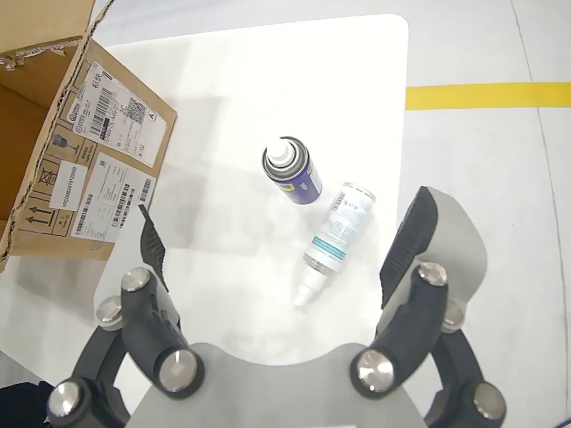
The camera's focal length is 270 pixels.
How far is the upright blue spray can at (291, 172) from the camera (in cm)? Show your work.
Real size ≈ 3.9 cm
Edges: (277, 185), (310, 157)
Apparent size = √((310 − 277)² + (185 − 157)²) = 43 px
Distance from the camera = focal length × real size / apparent size = 270 × 3.9 / 43 = 24.5 cm
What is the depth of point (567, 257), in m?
0.70
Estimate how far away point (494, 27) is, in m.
0.99
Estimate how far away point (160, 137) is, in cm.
38.6
